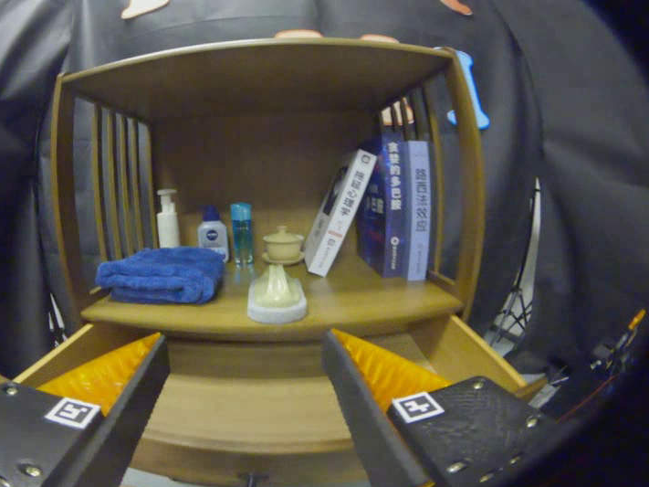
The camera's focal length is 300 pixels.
How far does point <275, 445> sit from the pulled-out drawer @ <240, 418>?
(a) 3.4 centimeters (b) 6.6 centimeters (c) 25.2 centimeters (d) 13.0 centimeters
Answer: b
Which would the camera see as farther away: the folded blue towel @ <162, 274> or the lidded cup @ <284, 244>?
(a) the lidded cup (b) the folded blue towel
Answer: a
Which lies at the greater depth: the table @ <350, 304> or the pulled-out drawer @ <240, 418>?
(a) the pulled-out drawer (b) the table
Answer: b
I'd like the distance from the camera to point <17, 295>.
(a) 94.7 centimeters (b) 45.4 centimeters (c) 197.8 centimeters
Answer: b
Can you tell how far point <147, 27> is from the camera?
(a) 53.3 centimeters (b) 74.9 centimeters (c) 105.3 centimeters
Answer: a
Let me know the depth of point <205, 127>.
(a) 27.2 centimeters (b) 12.6 centimeters (c) 58.7 centimeters
Answer: c
Point <275, 445> vs point <201, 194>: is the first one farther from the camera?
(a) No (b) Yes
Answer: a
Depth estimate for point <50, 290>, please.
(a) 26.0 centimeters (b) 57.6 centimeters (c) 38.7 centimeters
Answer: b
